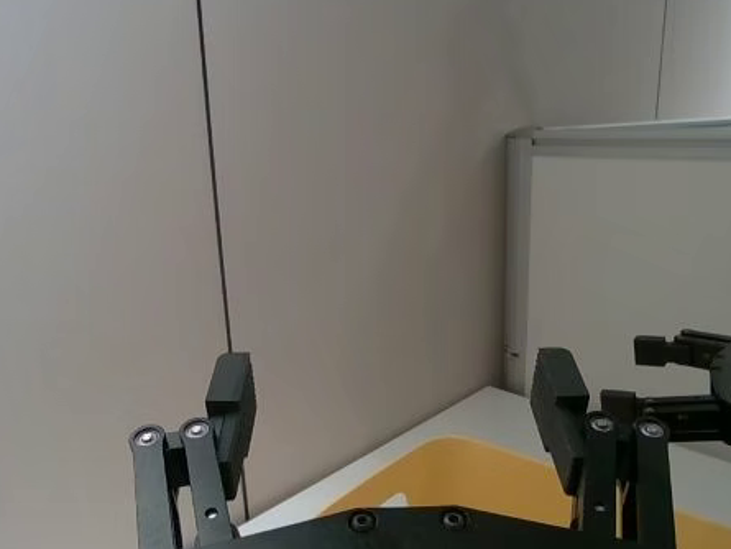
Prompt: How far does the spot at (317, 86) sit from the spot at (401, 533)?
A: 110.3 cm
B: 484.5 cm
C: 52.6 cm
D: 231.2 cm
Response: C: 52.6 cm

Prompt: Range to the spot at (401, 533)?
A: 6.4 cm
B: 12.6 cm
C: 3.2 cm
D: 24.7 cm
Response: B: 12.6 cm

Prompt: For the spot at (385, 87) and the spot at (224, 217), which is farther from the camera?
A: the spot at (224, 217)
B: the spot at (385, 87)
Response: B: the spot at (385, 87)

